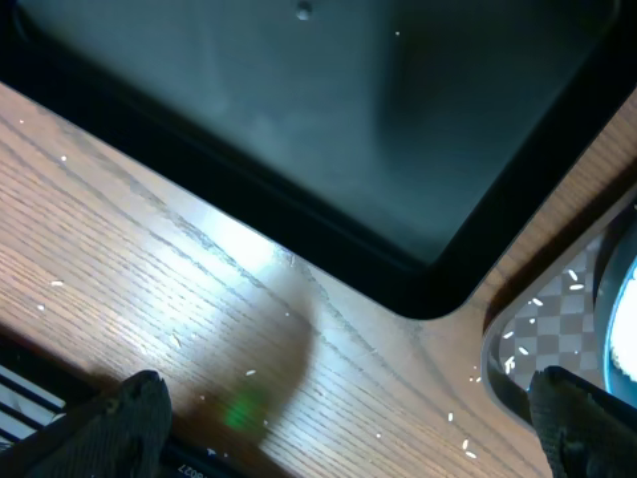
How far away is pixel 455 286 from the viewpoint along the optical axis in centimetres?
21.3

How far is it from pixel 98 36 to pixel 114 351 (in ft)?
0.60

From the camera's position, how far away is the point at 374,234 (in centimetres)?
23.2

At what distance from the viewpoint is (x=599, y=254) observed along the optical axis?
0.22 m

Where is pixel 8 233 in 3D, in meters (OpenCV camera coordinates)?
(-0.182, -0.004, 0.263)

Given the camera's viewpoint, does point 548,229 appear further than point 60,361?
No

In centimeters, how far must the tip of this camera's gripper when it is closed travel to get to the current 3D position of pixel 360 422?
20.2

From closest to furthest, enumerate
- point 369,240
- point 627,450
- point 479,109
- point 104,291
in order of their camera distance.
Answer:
point 627,450 < point 479,109 < point 369,240 < point 104,291

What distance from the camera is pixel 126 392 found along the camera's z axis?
86 mm

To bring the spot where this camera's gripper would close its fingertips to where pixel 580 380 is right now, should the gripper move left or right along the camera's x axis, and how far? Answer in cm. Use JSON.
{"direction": "right", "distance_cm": 4.6}

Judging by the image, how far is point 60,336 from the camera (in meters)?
0.28

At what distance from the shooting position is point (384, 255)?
9.25 inches

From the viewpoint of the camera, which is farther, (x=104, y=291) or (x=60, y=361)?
(x=60, y=361)

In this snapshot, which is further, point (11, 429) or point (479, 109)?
point (11, 429)

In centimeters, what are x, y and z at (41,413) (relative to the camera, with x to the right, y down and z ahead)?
(-17.2, 10.9, 27.7)

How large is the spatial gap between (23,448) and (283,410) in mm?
232

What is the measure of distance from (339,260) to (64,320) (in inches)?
7.23

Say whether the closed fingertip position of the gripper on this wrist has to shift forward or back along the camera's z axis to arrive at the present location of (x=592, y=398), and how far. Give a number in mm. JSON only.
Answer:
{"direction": "back", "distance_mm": 23}

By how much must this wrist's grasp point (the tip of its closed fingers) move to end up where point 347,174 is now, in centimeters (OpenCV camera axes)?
(1.0, -6.7, 12.9)

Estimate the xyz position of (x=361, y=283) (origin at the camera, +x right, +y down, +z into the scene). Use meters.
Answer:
(0.022, 0.022, 0.214)

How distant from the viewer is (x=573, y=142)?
187 millimetres

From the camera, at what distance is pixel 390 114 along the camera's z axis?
0.695ft

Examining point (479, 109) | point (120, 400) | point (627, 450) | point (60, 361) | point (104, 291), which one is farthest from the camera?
point (60, 361)

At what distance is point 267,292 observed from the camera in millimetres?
255

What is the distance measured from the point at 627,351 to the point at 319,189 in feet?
0.63

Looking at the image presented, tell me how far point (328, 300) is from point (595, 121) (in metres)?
0.16

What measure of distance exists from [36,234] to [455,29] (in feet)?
0.84
